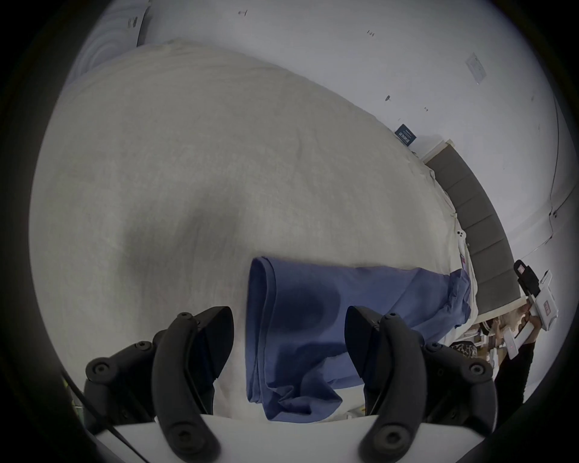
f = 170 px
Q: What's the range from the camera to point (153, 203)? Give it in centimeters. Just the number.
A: 11.7
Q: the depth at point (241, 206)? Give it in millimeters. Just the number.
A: 156
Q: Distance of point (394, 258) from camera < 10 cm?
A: no
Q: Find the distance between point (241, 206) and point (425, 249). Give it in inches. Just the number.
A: 16.6
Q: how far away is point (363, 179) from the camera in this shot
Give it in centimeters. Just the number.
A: 29.2
